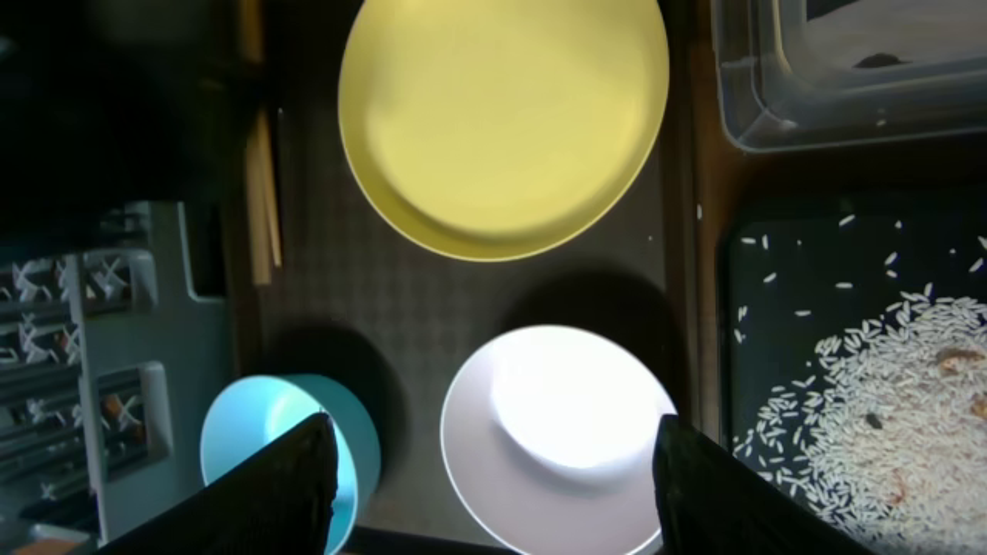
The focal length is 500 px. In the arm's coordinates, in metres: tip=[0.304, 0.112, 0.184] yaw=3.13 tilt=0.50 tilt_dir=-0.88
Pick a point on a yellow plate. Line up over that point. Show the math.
Yellow plate: at (505, 91)
Going straight down, the gripper lands at: (595, 332)
Error right in the image ≈ -0.056 m
Error up in the image ≈ 0.127 m
Image right, in the arm's axes = (cos(yaw), sin(yaw)) = (cos(3.13), sin(3.13)) = (-1.000, 0.012)
Image up, in the arm's axes = (-sin(yaw), cos(yaw)) = (-0.012, -1.000)
Move = error right × image right + error up × image up = -0.056 × (-1.000, 0.012) + 0.127 × (-0.012, -1.000) = (0.054, -0.128) m
Target = tip + move = (0.304, 0.112) + (0.054, -0.128) = (0.358, -0.016) m
Distance to move = √(0.054² + (-0.128)²) = 0.139 m
Lined up already (within 0.02 m)? 0.139 ≥ 0.02, so no
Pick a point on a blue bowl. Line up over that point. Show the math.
Blue bowl: at (266, 403)
Going straight down, the gripper lands at: (595, 332)
Error right in the image ≈ -0.221 m
Error up in the image ≈ -0.066 m
Image right, in the arm's axes = (cos(yaw), sin(yaw)) = (cos(3.13), sin(3.13)) = (-1.000, 0.012)
Image up, in the arm's axes = (-sin(yaw), cos(yaw)) = (-0.012, -1.000)
Move = error right × image right + error up × image up = -0.221 × (-1.000, 0.012) + (-0.066) × (-0.012, -1.000) = (0.222, 0.063) m
Target = tip + move = (0.304, 0.112) + (0.222, 0.063) = (0.526, 0.175) m
Distance to move = √(0.222² + 0.063²) = 0.231 m
Lined up already (within 0.02 m)? 0.231 ≥ 0.02, so no
